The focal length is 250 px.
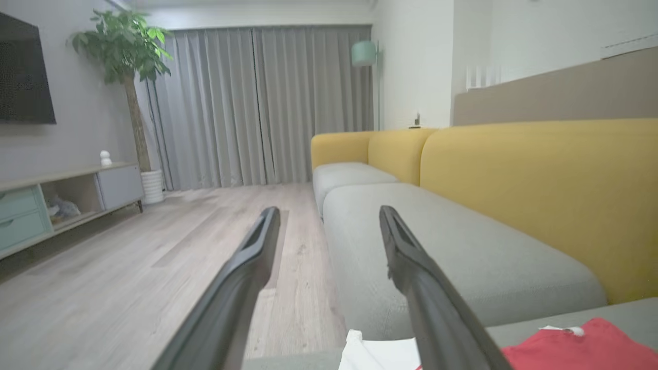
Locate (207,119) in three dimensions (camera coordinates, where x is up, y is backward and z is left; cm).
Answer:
(100.5, -330.2, 160.4)

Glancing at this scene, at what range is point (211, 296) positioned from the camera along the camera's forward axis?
6.7cm

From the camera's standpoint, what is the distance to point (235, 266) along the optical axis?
0.078 meters

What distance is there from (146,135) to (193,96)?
0.764 meters

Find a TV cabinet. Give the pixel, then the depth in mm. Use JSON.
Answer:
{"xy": [61, 201], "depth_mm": 1763}

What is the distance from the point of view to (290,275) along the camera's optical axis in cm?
123.3

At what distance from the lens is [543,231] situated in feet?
2.407

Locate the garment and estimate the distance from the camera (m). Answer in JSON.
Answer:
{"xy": [576, 344], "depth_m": 0.311}

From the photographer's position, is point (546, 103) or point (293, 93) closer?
point (546, 103)

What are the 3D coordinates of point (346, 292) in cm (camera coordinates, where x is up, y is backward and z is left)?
(-27.2, -70.2, -4.9)

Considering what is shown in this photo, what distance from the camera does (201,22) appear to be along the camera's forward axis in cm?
300.7

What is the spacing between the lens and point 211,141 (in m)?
3.365

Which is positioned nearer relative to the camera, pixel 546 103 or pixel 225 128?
pixel 546 103

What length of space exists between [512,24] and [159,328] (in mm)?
2349

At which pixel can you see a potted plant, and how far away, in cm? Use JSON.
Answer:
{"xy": [128, 56], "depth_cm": 232.6}

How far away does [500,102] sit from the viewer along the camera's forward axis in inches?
50.47

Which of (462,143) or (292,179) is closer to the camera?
(462,143)

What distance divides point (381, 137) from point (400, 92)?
0.631 meters

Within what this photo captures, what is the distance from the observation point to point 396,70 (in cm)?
260.1

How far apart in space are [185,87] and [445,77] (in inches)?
121.47
